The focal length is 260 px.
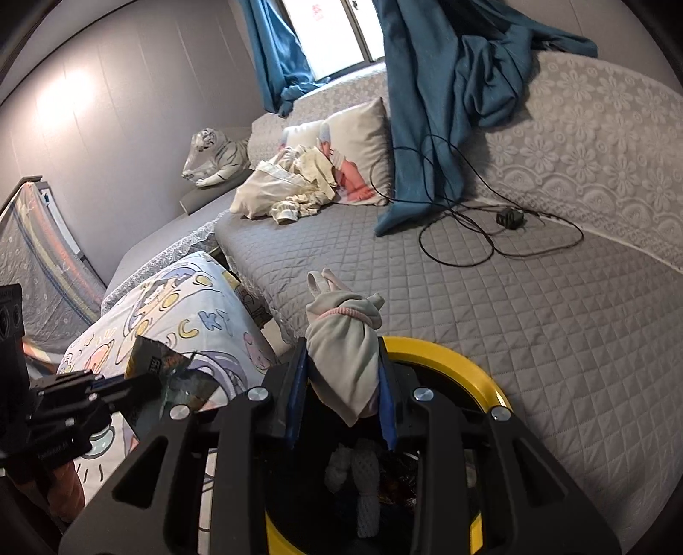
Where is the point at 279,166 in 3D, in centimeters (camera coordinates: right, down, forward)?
(-26.2, -47.1, 102.4)

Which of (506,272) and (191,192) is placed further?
(191,192)

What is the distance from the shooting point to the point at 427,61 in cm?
58.9

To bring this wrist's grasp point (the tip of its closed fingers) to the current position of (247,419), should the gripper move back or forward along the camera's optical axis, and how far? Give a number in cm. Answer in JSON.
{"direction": "back", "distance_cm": 6.4}

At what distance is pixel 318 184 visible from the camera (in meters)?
0.95

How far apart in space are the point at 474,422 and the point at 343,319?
69mm

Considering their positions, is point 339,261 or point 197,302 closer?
point 197,302

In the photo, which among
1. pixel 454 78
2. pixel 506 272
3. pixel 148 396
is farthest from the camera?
pixel 454 78

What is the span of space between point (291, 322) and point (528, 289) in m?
0.52

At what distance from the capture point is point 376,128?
2.521 feet

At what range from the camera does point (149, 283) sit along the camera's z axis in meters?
0.58

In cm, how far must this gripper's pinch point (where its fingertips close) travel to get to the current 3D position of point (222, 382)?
27.6

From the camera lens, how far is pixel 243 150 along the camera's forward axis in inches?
78.37

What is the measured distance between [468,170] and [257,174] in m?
0.80

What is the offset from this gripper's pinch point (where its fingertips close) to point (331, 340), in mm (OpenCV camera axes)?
(-5, -11, -24)

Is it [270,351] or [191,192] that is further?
[191,192]

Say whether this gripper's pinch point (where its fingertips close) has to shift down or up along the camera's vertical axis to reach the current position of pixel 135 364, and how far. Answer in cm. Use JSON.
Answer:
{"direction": "down", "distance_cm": 1.8}

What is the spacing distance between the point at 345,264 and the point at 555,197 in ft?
1.93

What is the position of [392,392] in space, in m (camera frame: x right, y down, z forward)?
(0.017, 0.039, 0.082)

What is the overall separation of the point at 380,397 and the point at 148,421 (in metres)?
0.14

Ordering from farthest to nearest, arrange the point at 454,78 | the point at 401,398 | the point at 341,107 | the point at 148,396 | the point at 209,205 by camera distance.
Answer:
the point at 209,205
the point at 341,107
the point at 454,78
the point at 148,396
the point at 401,398

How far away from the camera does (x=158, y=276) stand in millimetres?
599

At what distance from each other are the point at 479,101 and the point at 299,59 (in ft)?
5.24

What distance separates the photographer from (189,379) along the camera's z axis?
142mm

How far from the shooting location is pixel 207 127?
1.88m

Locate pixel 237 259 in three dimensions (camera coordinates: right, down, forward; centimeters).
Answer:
(-37.8, -6.5, 90.1)

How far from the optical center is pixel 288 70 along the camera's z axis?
4.668 feet
